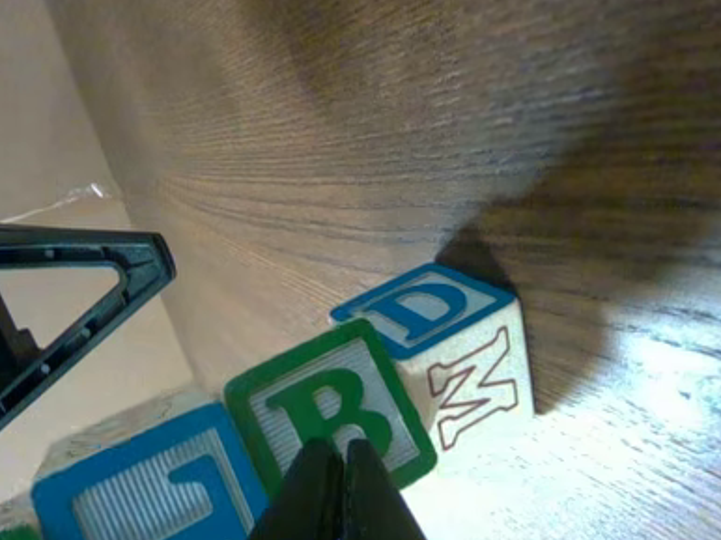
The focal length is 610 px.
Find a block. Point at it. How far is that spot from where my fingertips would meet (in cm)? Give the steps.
Where the fingertips would meet: pixel (333, 467), depth: about 9.5 cm
Block: pixel (325, 393), depth: about 10.2 cm
Ahead = object depth - fingertip depth = 10.2 - 9.5 = 0.7 cm
Right of the fingertips: about -0.1 cm
Down from the fingertips: about -1.0 cm
Distance = sqrt(ahead^2 + right^2 + down^2) = sqrt(0.7^2 + (-0.1)^2 + (-1.0)^2) = 1.2 cm
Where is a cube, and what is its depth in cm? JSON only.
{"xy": [150, 509], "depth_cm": 9.0}
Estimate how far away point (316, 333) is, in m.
0.246
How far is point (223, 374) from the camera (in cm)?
52.9
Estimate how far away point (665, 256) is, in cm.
8.6
